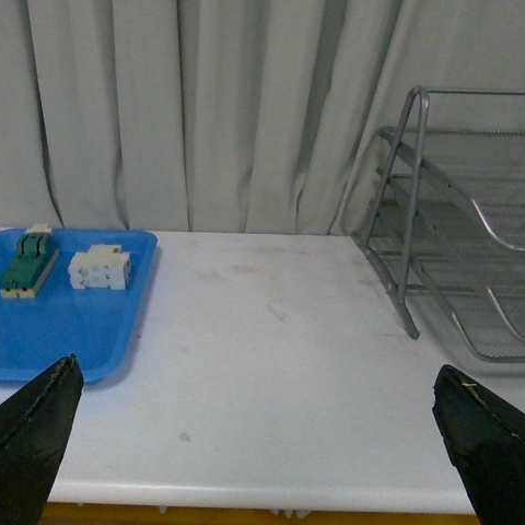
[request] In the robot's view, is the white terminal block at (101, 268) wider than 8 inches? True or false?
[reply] False
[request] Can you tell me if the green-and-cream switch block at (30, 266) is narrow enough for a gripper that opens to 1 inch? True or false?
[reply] False
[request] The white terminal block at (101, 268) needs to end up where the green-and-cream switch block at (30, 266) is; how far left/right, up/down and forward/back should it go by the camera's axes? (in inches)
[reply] left: 4.0, up: 0.1, forward: 0.5
